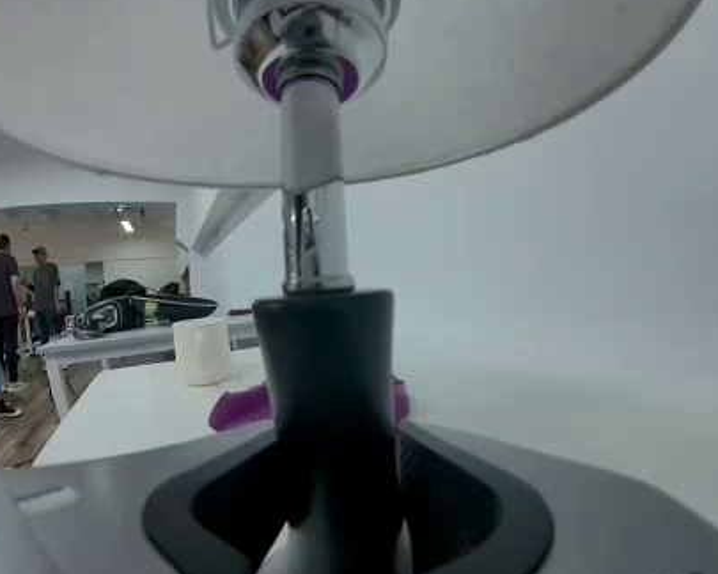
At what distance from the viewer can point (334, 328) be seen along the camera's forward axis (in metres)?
0.069

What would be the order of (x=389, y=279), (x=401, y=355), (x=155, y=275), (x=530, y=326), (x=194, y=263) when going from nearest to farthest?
1. (x=530, y=326)
2. (x=401, y=355)
3. (x=389, y=279)
4. (x=194, y=263)
5. (x=155, y=275)

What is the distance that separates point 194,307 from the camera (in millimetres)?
1176

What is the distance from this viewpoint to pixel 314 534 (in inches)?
2.84

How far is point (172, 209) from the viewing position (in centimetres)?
318.8

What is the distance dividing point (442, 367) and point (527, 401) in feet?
0.473

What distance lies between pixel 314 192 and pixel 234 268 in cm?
187.2

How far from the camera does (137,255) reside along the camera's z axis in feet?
13.392

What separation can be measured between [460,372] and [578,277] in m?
0.207

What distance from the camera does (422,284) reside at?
0.518 m

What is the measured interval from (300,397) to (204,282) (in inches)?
131.99

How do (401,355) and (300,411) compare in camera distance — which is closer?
(300,411)

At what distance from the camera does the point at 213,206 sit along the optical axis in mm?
1615

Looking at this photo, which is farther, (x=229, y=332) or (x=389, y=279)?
(x=229, y=332)

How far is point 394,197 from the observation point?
56.5cm

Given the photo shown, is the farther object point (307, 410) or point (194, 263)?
point (194, 263)

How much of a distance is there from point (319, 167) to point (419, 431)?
0.097 meters

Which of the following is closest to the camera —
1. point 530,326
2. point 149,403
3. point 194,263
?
point 149,403

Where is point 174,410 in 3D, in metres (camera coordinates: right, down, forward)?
(-0.219, 0.147, 0.261)

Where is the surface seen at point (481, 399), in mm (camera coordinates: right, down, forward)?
(132, 120, 261)

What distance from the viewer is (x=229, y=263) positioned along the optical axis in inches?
72.91

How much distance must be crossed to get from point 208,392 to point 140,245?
5473 millimetres

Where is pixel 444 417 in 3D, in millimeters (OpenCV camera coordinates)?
(82, 124, 234)
